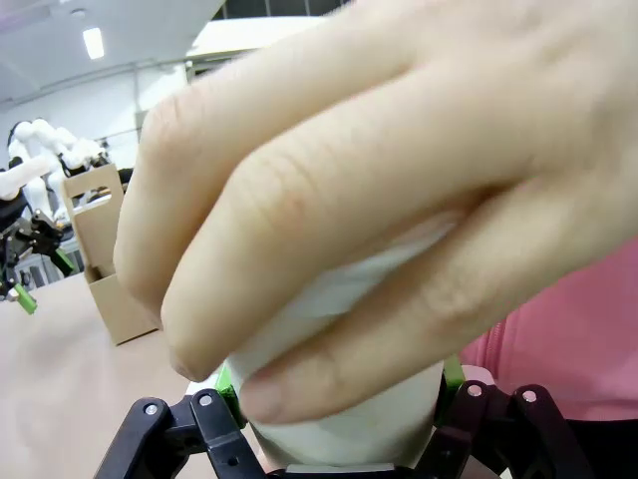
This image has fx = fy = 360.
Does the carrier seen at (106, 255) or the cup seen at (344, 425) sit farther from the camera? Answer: carrier
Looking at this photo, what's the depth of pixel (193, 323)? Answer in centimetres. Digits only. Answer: 6.2
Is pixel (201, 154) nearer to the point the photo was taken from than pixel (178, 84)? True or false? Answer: true
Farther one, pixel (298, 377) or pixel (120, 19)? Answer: pixel (120, 19)
